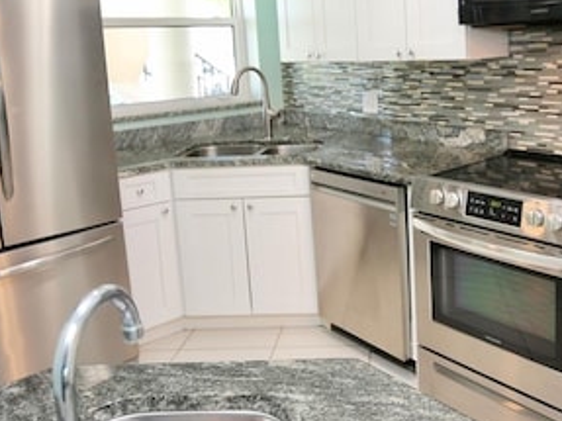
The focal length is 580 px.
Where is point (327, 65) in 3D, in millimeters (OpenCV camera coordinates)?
(301, -915, 3589)

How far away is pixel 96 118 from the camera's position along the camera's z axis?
253 centimetres

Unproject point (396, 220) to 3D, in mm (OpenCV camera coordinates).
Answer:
(491, 38, 2422)

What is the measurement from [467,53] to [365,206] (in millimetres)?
801

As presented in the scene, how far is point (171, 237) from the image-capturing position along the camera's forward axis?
3121 millimetres

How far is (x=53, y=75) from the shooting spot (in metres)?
2.39

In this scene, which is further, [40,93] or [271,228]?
[271,228]

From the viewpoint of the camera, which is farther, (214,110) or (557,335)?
(214,110)

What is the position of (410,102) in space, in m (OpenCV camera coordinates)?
(0.71, -0.59, 3.08)

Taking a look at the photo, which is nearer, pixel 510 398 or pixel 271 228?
pixel 510 398

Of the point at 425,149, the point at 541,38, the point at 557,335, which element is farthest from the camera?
the point at 425,149

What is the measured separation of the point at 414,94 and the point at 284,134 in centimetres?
98

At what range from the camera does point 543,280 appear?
185 centimetres

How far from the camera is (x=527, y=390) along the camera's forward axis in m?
2.00

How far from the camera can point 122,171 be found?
291 cm

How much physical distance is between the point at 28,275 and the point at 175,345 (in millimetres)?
941

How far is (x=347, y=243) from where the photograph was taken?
2.73 metres

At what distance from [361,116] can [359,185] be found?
3.13 feet

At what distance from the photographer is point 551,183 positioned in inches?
78.1

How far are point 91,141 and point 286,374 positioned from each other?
166cm

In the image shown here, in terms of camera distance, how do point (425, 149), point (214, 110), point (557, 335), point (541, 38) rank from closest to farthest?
point (557, 335), point (541, 38), point (425, 149), point (214, 110)

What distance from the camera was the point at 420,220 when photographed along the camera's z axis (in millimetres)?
2269

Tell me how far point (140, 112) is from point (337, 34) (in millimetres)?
1272
